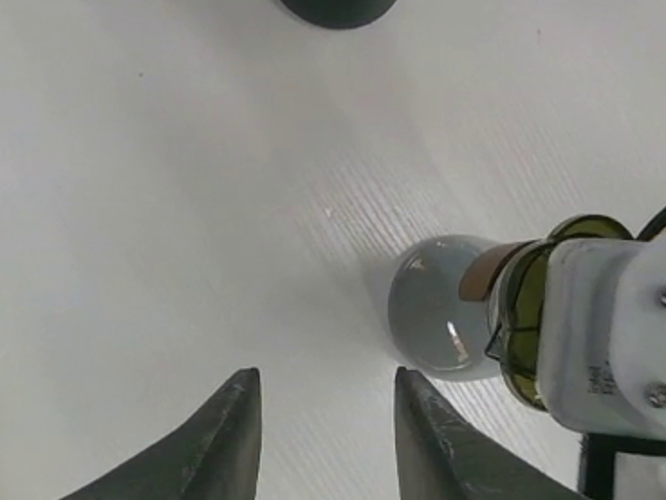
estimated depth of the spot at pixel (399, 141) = 431 mm
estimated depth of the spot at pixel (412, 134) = 434 mm
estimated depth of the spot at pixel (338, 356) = 410 mm
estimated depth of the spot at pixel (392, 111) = 431 mm
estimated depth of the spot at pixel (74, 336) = 370 mm
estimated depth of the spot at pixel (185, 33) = 399 mm
